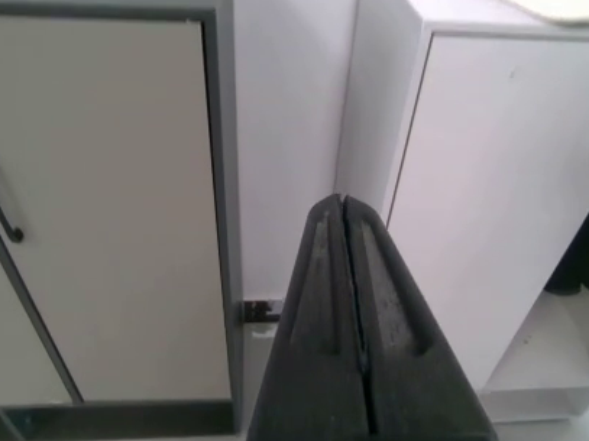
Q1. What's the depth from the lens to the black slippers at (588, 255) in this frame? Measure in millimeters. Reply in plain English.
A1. The black slippers at (588, 255) lies at roughly 767 millimeters from the camera.

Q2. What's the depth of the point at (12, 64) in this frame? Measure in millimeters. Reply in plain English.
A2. The point at (12, 64) lies at roughly 440 millimeters from the camera.

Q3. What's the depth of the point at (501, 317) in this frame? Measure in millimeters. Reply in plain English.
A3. The point at (501, 317) lies at roughly 695 millimeters from the camera.

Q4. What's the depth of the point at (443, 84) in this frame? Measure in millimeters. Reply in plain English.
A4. The point at (443, 84) lies at roughly 482 millimeters from the camera.

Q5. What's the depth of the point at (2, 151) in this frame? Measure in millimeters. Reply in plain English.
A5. The point at (2, 151) lies at roughly 492 millimeters from the camera.

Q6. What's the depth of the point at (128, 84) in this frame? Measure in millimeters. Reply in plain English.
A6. The point at (128, 84) lies at roughly 459 millimeters from the camera.

